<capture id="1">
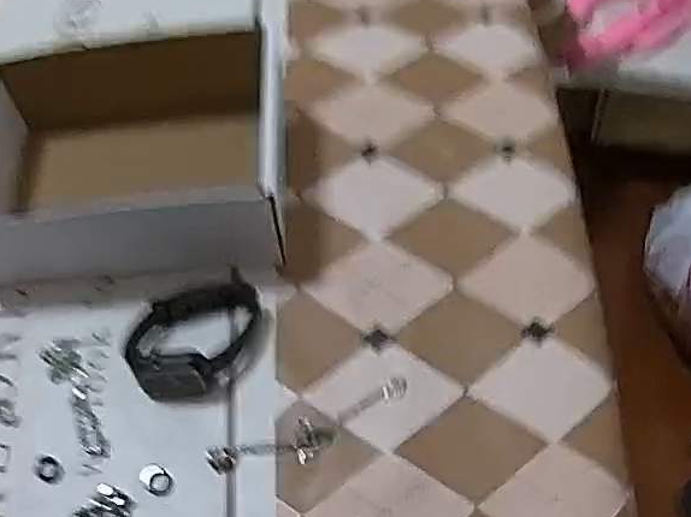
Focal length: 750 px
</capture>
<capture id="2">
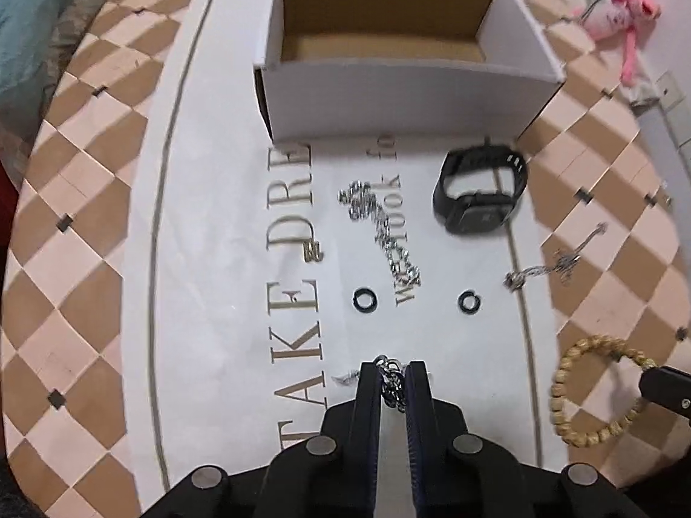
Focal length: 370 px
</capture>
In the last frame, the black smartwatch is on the right.
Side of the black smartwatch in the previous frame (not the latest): left.
